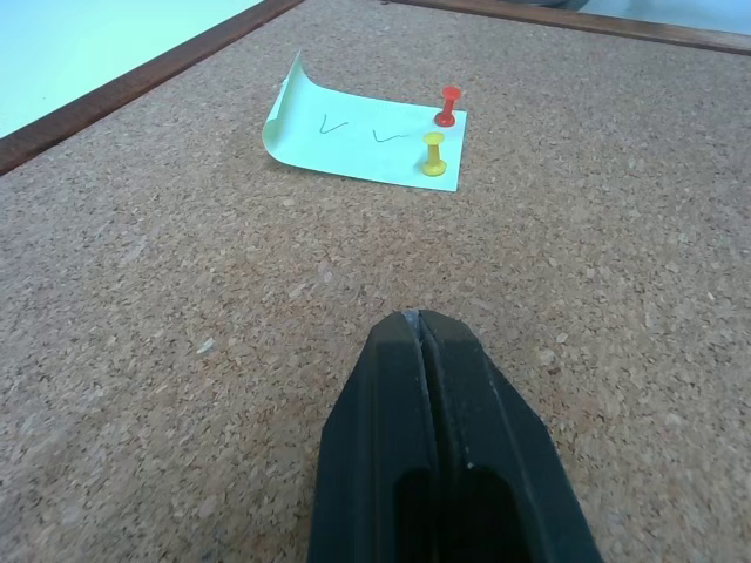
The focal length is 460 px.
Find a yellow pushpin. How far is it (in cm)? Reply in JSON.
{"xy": [434, 167], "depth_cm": 15.1}
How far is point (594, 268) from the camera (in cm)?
12.1
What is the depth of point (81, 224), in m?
0.136
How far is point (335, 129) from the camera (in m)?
0.168
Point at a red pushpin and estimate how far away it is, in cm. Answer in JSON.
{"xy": [444, 120], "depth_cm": 16.9}
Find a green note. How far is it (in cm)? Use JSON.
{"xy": [322, 129], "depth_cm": 16.9}
